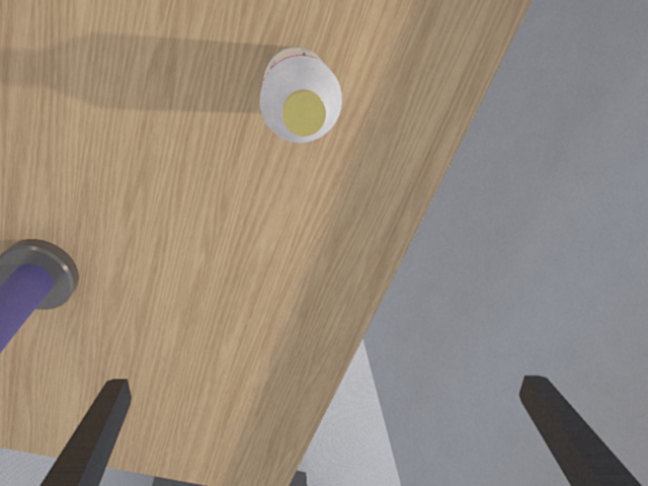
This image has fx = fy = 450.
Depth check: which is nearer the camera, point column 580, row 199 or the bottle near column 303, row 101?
the bottle near column 303, row 101
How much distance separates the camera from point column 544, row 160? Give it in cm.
76.0 centimetres
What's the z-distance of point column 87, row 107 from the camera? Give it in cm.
44.4 centimetres
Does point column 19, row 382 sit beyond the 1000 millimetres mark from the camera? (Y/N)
N
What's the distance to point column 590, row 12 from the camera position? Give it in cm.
75.3 centimetres
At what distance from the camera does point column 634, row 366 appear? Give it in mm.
522 millimetres
